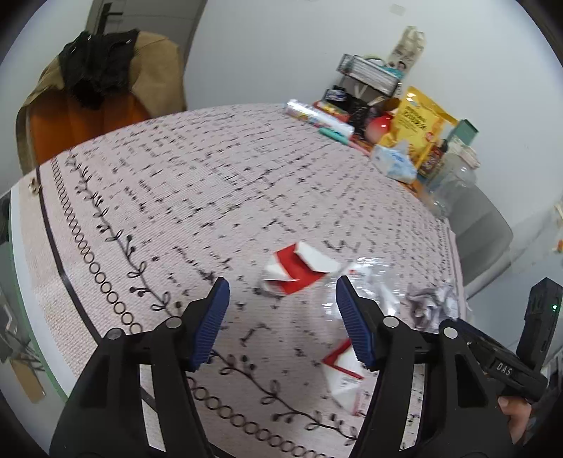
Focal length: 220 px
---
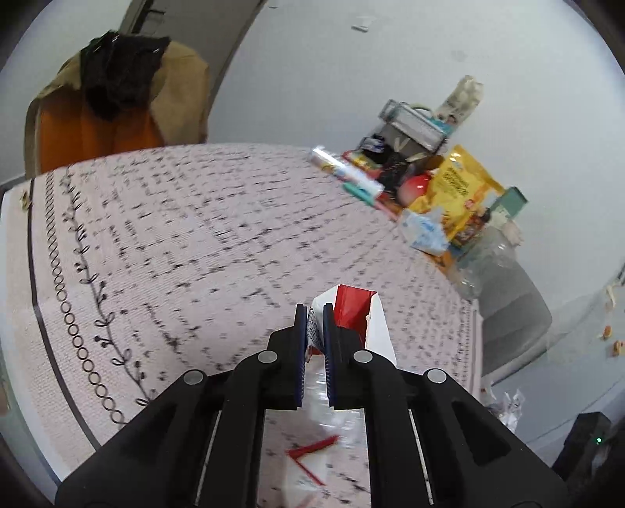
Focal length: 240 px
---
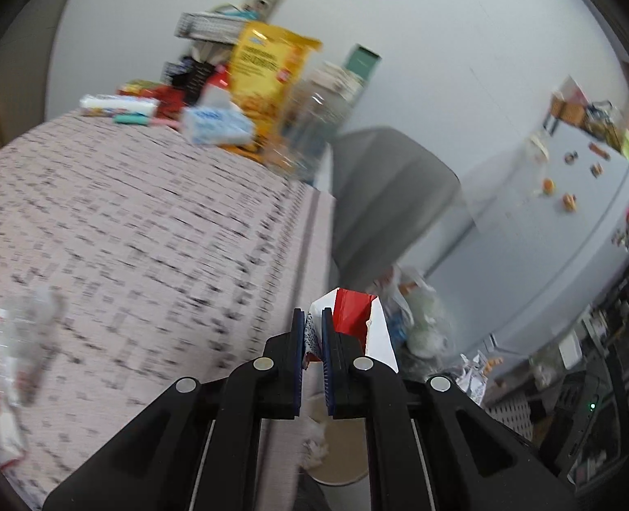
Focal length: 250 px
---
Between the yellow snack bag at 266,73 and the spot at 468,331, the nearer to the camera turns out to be the yellow snack bag at 266,73.
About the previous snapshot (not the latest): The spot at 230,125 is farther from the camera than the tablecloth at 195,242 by 46.6 inches.
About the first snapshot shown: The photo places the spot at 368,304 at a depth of 3.4 inches.
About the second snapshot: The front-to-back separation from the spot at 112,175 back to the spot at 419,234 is 11.1 inches.
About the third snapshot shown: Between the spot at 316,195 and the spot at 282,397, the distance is 16.7 inches.
